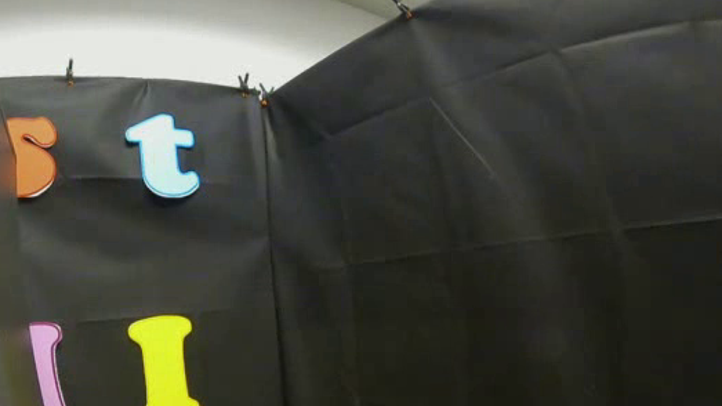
Point x=140, y=61 appears at a camera distance of 99.4 centimeters.
Measured from the camera, the farther of point x=307, y=50 and point x=94, y=290 is point x=307, y=50.
Of the two, point x=551, y=269 and point x=472, y=173, the farther is point x=472, y=173.
Measured from the camera, point x=441, y=327 is 68.3 centimeters away.
Relative to the camera, point x=403, y=229 sits at a depth of 77.0 centimeters.
